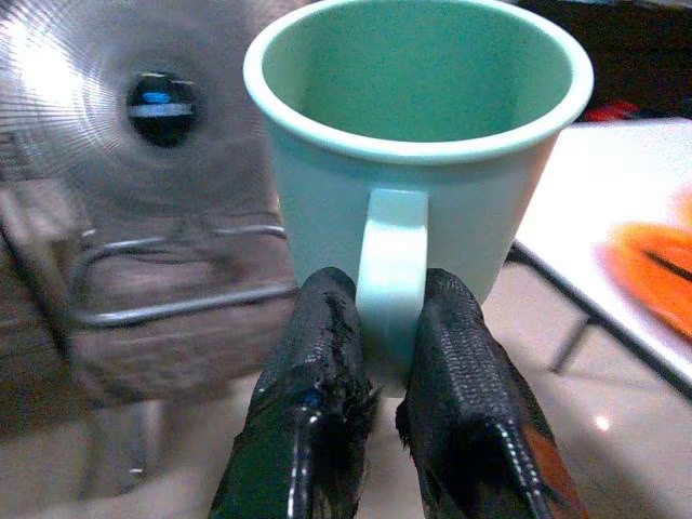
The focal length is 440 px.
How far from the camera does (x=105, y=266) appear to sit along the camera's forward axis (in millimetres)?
716

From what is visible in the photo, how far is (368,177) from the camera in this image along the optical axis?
0.294ft

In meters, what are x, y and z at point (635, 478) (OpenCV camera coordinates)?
(0.609, 0.473, 0.922)

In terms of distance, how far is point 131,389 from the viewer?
24.93 inches

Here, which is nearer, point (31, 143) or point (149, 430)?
point (31, 143)

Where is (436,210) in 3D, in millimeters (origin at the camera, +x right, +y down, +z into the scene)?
(19, -9, 93)

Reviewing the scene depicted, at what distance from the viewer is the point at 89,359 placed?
0.60 m

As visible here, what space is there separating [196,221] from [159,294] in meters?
0.17

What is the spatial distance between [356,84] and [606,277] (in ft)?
0.98

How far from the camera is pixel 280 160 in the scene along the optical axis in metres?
0.11

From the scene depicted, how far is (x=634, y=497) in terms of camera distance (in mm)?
889

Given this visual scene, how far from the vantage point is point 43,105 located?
0.59 meters

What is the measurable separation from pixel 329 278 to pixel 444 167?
0.03 m

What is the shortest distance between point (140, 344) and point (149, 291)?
91 millimetres

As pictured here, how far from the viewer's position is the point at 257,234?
31.62 inches

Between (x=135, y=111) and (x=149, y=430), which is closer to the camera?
(x=135, y=111)

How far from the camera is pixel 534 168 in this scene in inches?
3.76

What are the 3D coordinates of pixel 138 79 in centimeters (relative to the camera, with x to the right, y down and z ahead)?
(-29.4, -24.8, 61.9)

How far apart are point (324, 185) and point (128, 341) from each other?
0.61 metres

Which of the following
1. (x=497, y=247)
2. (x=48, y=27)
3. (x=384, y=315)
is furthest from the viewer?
(x=48, y=27)

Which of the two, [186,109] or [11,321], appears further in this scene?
[11,321]

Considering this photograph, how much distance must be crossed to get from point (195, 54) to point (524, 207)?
0.64 meters

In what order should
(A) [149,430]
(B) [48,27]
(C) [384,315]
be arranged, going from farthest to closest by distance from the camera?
(A) [149,430], (B) [48,27], (C) [384,315]
